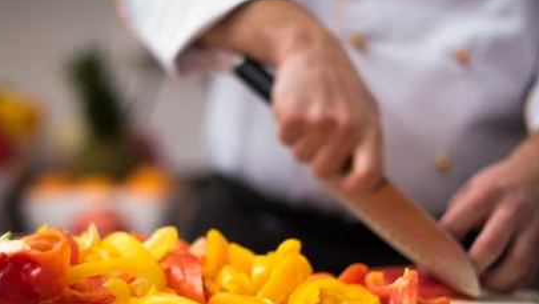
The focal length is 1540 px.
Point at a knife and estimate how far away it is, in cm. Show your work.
Location: (393, 215)
Edges: (236, 66), (478, 295)
Size in the image = sqrt((478 - 236)**2 + (295 - 66)**2) = 333 px
Real size ~ 28.0 cm
Depth = focal length * real size / size in the image = 1540 * 28.0 / 333 = 129.5 cm
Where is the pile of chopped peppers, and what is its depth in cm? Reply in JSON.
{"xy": [131, 299], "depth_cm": 110.7}
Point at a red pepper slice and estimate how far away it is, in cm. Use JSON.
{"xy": [9, 275], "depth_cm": 104.0}
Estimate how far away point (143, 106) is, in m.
2.76
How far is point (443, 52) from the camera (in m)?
1.47
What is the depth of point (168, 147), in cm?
277.4
